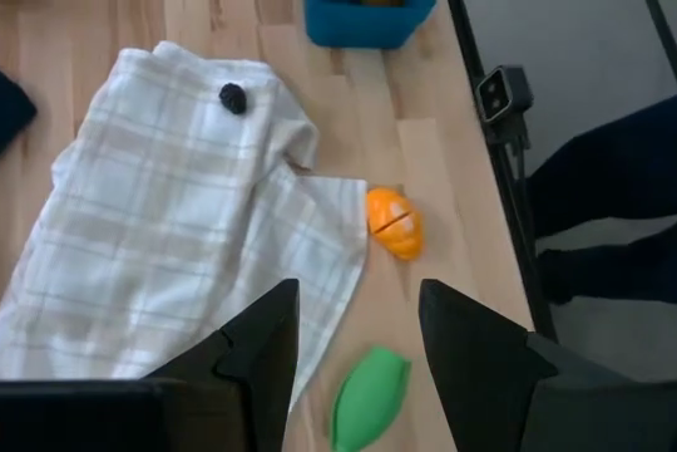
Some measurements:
Input: camera frame is x right, y down, z forward. where is the small dark berry, in centimeters?
Output: (-8.5, -11.9, 35.8)
